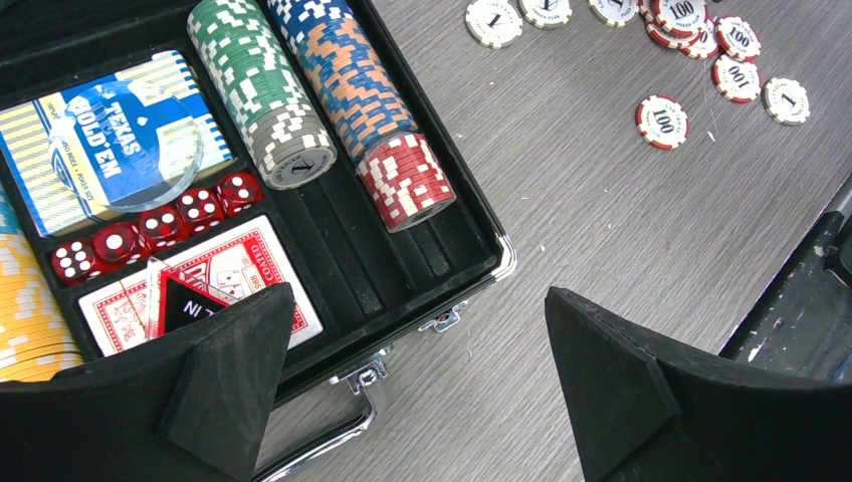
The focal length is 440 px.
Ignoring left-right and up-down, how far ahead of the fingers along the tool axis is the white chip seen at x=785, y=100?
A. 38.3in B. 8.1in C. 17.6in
B
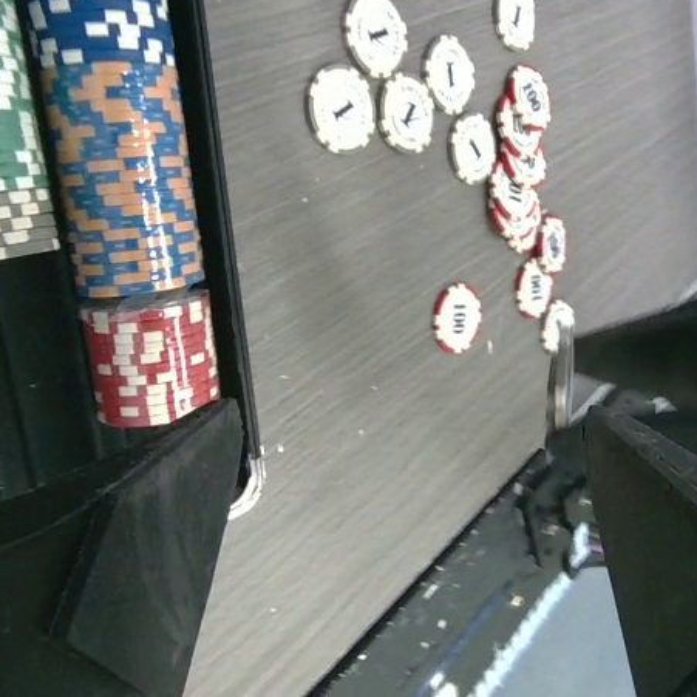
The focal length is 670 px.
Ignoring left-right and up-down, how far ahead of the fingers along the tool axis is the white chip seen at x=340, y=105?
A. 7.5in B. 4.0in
A
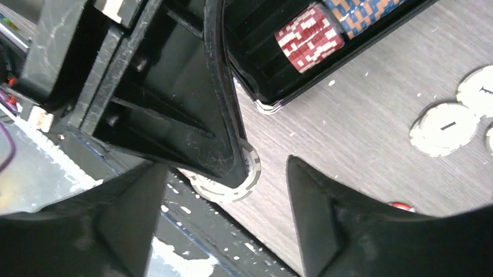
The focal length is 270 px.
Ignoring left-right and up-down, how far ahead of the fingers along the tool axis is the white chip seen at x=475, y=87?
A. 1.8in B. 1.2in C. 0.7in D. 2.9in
D
